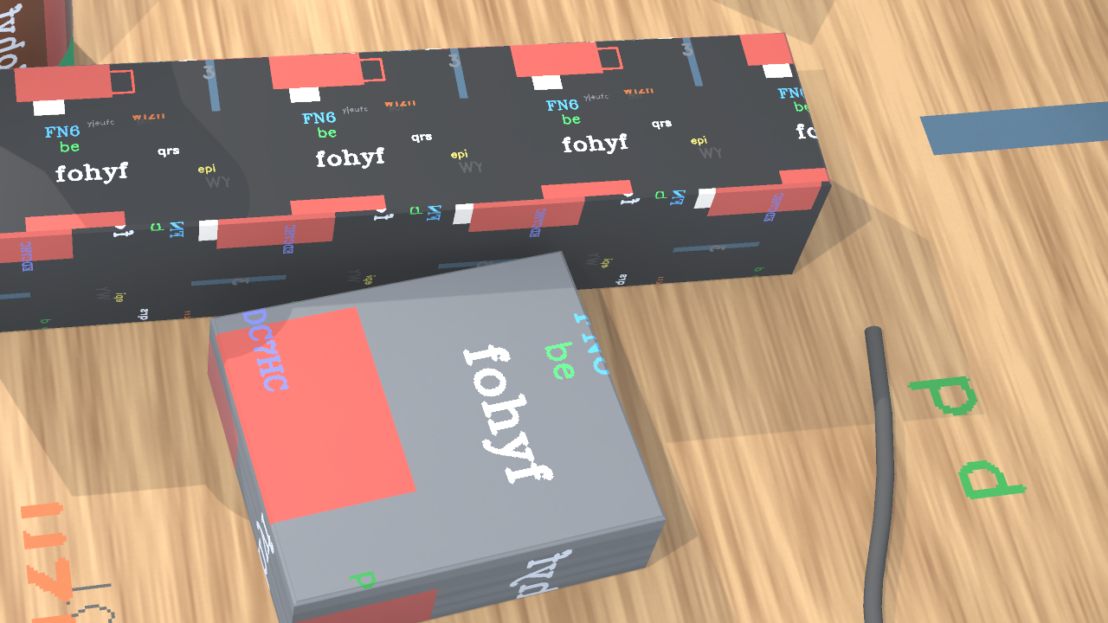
Q: Give the depth of the box seen at <431, 445> relative to the camera. No need to be exact.
A: about 456 mm
Q: Kindly provide the distance between the box seen at <431, 445> and pixel <608, 416>. No need to be exact.
A: about 39 mm
Q: So how far away from us is pixel <467, 324> in this picture? No need to be exact.
A: about 473 mm
Q: Could you tell me how far apart pixel <595, 110> and pixel <502, 304> really are? No need to be exact.
A: about 51 mm
Q: Is distance camera to pixel <570, 43> smaller than 200 mm?
A: no
Q: Give me the depth of pixel <280, 502>. No need to be exact.
A: about 443 mm
Q: What depth would a depth sensor at the camera report for pixel <595, 110>? No need to be exact.
A: about 493 mm
